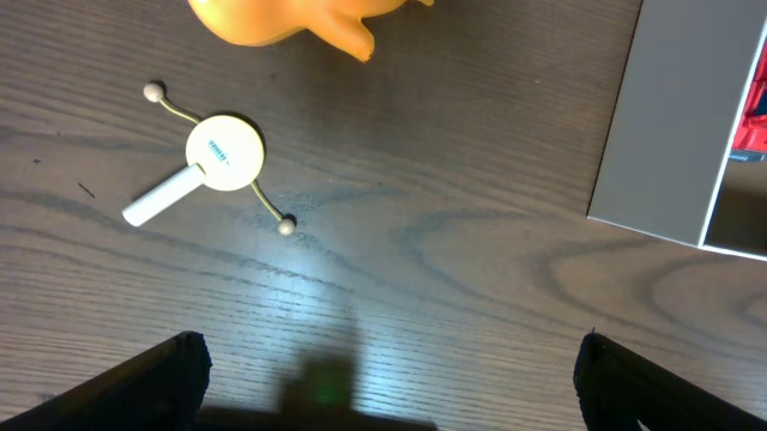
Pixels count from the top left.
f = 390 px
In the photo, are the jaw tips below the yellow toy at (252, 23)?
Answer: yes
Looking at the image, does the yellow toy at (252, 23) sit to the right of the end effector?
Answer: no
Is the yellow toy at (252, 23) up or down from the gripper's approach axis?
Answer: up
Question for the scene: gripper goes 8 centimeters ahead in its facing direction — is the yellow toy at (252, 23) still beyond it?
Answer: yes
